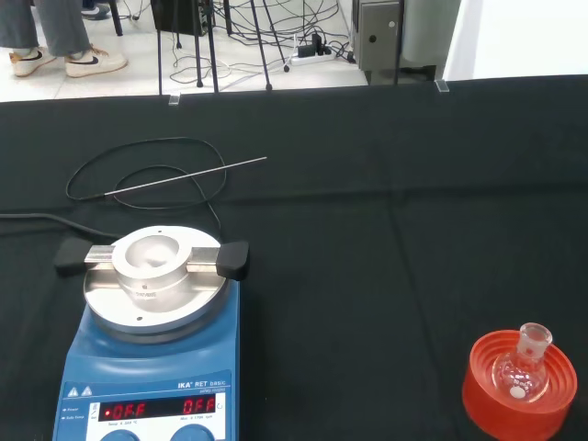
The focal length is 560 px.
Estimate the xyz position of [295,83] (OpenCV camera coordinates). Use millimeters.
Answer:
(-6, -668, 2711)

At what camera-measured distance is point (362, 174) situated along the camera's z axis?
849 mm

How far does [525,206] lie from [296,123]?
0.40 m

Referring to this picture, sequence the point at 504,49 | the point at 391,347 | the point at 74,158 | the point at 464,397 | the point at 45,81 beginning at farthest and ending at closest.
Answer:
the point at 45,81, the point at 504,49, the point at 74,158, the point at 391,347, the point at 464,397

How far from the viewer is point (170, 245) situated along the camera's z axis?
22.45 inches

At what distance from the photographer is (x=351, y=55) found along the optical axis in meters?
2.87

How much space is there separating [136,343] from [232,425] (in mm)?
125

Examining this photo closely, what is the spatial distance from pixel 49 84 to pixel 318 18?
4.907 feet

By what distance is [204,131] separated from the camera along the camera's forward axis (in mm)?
954

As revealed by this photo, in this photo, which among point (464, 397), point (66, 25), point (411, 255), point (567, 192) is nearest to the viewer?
point (464, 397)

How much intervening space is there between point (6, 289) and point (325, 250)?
15.39 inches

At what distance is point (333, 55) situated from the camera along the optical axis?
2917 millimetres

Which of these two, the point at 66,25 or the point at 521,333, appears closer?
the point at 521,333

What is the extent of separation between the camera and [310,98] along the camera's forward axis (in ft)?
3.40

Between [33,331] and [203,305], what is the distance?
226 millimetres

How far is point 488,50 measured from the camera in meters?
1.72

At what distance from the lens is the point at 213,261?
55.7 centimetres

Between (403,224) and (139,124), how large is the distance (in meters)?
0.50

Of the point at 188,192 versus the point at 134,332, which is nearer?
the point at 134,332

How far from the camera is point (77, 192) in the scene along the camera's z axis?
83.1 cm

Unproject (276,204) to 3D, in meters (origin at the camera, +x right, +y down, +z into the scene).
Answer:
(-0.029, -0.024, 0.798)

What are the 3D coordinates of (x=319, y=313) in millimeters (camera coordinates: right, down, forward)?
(26, 106, 641)

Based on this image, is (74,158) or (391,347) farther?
(74,158)
